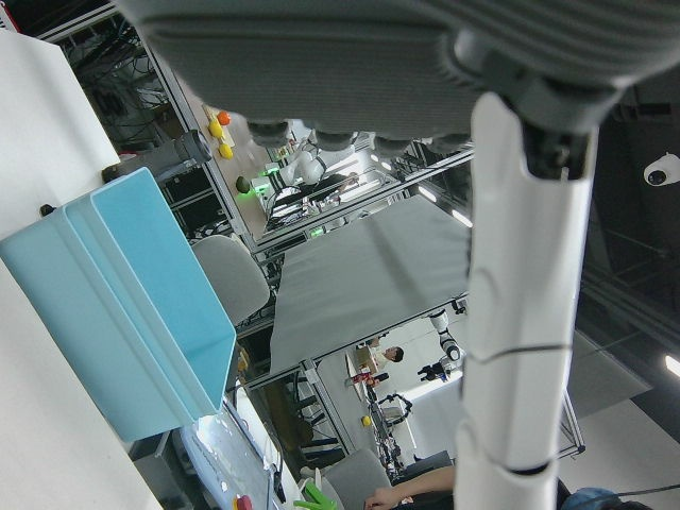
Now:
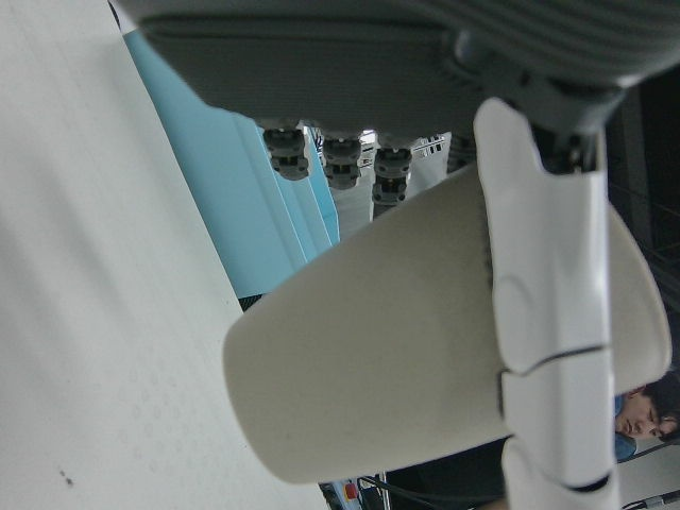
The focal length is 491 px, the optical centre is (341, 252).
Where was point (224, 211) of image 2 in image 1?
[102, 373]
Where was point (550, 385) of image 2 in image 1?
moved
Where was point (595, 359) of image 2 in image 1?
moved
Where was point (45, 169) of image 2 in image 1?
out of view
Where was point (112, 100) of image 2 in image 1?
out of view
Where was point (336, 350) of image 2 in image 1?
out of view
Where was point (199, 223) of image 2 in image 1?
[77, 390]
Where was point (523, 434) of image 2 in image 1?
on the gripper
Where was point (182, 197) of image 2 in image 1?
[56, 373]
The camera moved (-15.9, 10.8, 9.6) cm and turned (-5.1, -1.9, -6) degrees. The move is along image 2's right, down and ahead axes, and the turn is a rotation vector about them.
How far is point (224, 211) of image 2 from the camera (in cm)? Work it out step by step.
In image 1: (102, 373)
Lens distortion: small
Corrected for the turn = (102, 373) rotated by (5.1, 1.9, 6) degrees = (117, 302)
Disparity in x = 117 - 224 = -107 px
Pixels from centre = 117 - 341 = -224 px
Depth = (focal length * move right - pixels from centre * move ahead) / disparity = (491 * (-15.9) - (-224) * 9.6) / (-107) = (-7806.9 - (-2150.4)) / (-107) = -5656.5 / (-107) = 52.9 cm
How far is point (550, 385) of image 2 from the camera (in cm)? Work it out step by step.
In image 1: it moved, so can't triangulate
Depth by eye ≈ 8.0 cm
